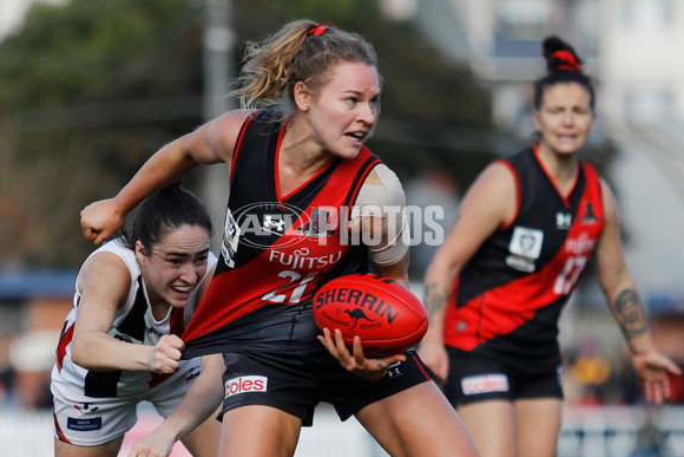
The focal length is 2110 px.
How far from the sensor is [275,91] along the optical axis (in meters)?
8.61

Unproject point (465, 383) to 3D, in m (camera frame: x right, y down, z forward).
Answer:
(0.62, 0.78, 10.64)

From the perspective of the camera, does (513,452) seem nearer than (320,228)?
No

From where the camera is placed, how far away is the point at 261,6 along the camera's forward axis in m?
63.2

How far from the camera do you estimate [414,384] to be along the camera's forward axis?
865 cm

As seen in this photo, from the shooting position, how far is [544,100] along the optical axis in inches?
438

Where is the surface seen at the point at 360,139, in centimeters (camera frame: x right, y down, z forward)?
(7, -35, 834)

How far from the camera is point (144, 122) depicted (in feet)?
186

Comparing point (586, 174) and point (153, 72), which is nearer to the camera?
point (586, 174)

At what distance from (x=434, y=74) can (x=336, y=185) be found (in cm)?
5550

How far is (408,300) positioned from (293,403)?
0.70 meters

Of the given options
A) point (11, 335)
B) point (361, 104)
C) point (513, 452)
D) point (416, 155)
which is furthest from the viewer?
point (416, 155)

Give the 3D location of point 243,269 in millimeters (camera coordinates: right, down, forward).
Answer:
(-405, 170, 8656)

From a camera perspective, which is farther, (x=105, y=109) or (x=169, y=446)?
(x=105, y=109)

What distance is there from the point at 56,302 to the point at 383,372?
36.0m

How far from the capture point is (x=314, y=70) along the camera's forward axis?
328 inches

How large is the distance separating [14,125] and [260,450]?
57.2 m

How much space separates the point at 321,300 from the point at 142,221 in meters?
1.50

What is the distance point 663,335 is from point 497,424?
39330 millimetres

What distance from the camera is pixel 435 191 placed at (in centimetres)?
5841

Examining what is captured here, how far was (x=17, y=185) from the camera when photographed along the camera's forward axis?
198ft

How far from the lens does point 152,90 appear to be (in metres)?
58.4

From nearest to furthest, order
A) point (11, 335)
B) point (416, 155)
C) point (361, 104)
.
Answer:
point (361, 104), point (11, 335), point (416, 155)
